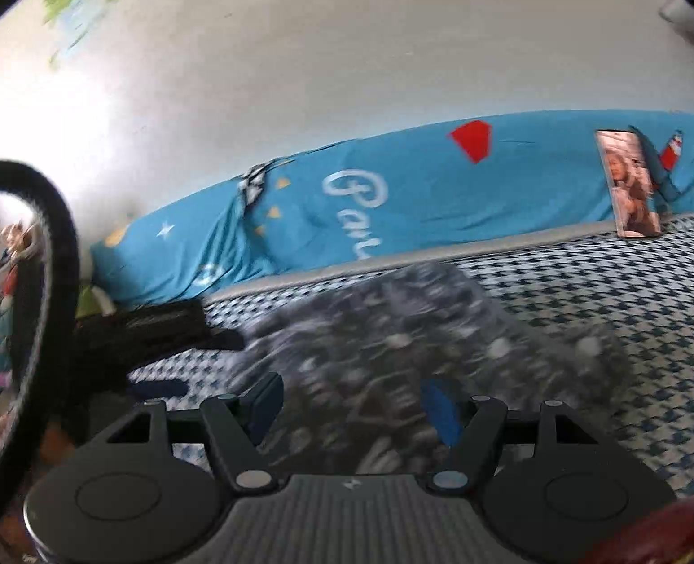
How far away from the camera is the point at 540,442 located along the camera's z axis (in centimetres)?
6.3

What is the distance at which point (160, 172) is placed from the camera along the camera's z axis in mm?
552

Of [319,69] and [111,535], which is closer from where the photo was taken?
[111,535]

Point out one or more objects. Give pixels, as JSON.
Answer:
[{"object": "phone", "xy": [631, 188]}]

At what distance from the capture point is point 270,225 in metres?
0.481

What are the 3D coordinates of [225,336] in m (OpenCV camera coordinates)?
(-0.065, 0.029, 0.170)

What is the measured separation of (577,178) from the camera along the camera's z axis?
0.369 meters

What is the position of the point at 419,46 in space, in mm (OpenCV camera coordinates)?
(106, -357, 404)

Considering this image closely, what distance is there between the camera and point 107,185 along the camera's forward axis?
57.4 centimetres

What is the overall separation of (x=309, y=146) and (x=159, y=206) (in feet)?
1.102

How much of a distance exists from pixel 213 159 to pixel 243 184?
11.6 cm

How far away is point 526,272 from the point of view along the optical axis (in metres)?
0.344

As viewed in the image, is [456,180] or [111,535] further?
[456,180]

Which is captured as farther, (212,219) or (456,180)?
(212,219)

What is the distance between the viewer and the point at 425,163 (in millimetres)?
417

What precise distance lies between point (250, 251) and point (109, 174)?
0.418 m

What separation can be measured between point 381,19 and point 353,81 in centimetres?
11.7

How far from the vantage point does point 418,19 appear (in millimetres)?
381
